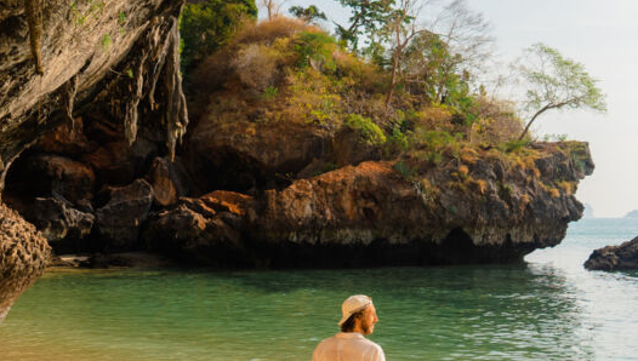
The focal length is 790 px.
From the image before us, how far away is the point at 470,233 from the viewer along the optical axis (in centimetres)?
3243

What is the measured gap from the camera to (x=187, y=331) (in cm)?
1509

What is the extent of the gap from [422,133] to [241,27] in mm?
10714

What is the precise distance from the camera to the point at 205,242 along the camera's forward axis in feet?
99.3

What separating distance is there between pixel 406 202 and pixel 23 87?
20.8 m

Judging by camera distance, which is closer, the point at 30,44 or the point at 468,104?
the point at 30,44

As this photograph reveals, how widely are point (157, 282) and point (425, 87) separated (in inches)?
672

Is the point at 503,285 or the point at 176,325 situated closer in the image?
the point at 176,325

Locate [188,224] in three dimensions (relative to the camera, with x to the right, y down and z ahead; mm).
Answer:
(-4639, 1665, 30089)

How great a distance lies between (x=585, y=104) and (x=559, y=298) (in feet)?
63.6

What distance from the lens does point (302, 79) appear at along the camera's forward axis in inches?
1378

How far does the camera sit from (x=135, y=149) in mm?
33081

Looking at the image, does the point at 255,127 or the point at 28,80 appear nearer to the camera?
the point at 28,80

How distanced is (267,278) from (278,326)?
11.5 meters

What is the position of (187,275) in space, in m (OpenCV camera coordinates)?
(-4.35, 3.28, 27.85)

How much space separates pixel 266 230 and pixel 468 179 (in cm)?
851

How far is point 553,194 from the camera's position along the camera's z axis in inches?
1355

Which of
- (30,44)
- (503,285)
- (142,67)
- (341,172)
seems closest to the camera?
(30,44)

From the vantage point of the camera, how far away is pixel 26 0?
32.9ft

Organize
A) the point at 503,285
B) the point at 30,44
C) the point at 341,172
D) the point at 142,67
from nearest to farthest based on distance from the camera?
the point at 30,44, the point at 142,67, the point at 503,285, the point at 341,172

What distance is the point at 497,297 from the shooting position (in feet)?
72.5

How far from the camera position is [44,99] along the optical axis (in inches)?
536

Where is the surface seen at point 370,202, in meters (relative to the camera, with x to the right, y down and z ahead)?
(2.09, 0.90, 31.08)
